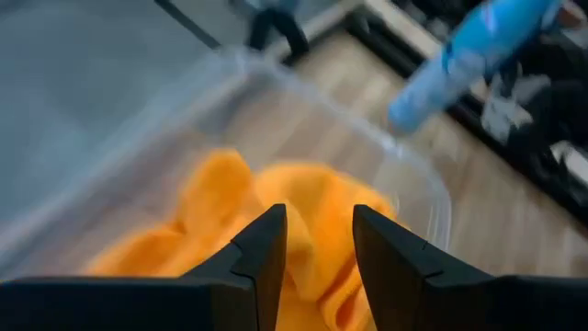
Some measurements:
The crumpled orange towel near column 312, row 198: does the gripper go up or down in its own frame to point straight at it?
down
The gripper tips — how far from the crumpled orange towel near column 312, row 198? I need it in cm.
8.3 cm
